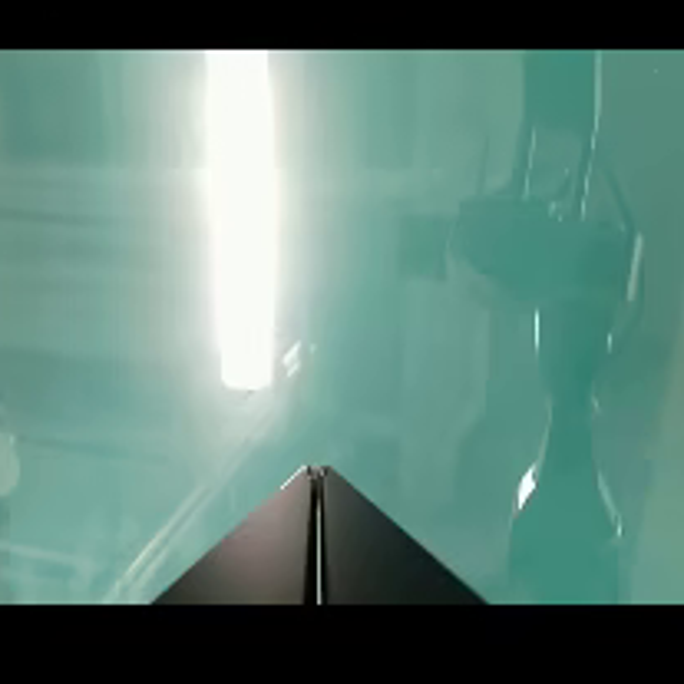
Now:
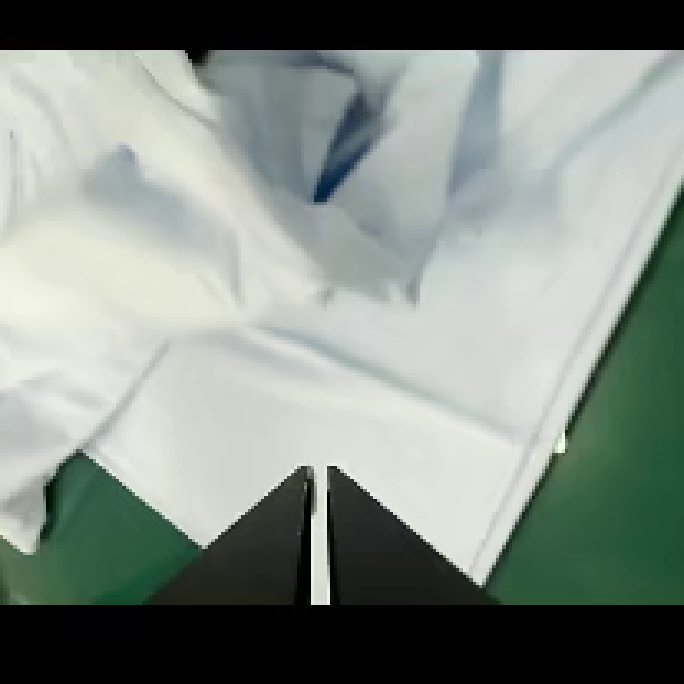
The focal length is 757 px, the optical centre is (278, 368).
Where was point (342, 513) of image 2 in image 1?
on the gripper
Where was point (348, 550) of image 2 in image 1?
on the gripper
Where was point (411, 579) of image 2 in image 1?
on the gripper
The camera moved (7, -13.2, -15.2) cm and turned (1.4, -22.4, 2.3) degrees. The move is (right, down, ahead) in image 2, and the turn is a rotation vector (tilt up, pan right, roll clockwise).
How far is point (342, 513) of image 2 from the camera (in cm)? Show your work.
Match in image 1: it moves with the camera, so can't triangulate
Estimated depth ≈ 13.8 cm
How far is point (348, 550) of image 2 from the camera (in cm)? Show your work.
Match in image 1: it moves with the camera, so can't triangulate
Estimated depth ≈ 12.6 cm
